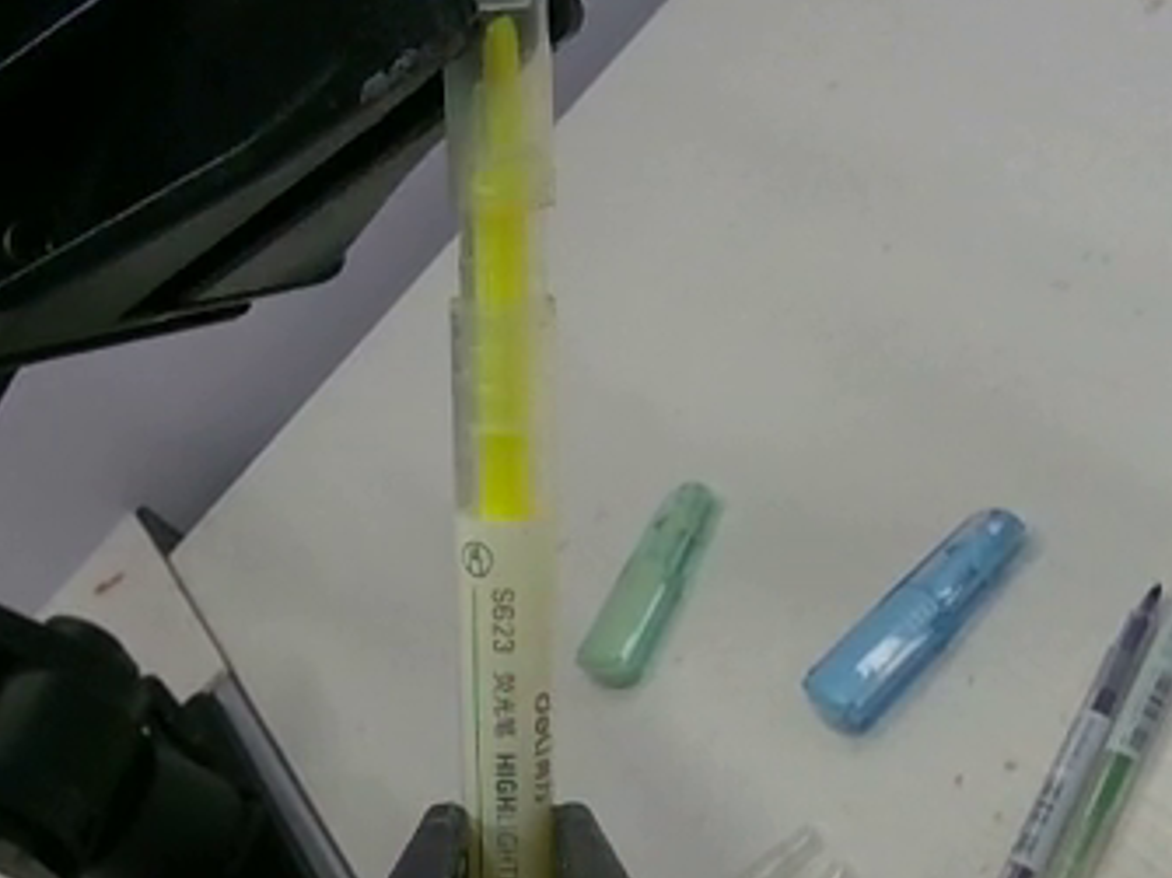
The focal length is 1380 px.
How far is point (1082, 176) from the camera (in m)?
0.496
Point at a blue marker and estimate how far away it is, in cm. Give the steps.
Pixel: (914, 620)
Edges: (823, 715), (1019, 519)
Apparent span = √((1019 - 823)² + (715 - 519)²) = 277 px
Physical span ≈ 8.5 cm
Depth = focal length × physical span / apparent span = 1380 × 8.5 / 277 = 42.3 cm
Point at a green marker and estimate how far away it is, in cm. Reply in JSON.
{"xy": [1145, 715], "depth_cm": 37.1}
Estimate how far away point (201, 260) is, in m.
0.168
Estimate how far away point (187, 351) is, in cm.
77.8
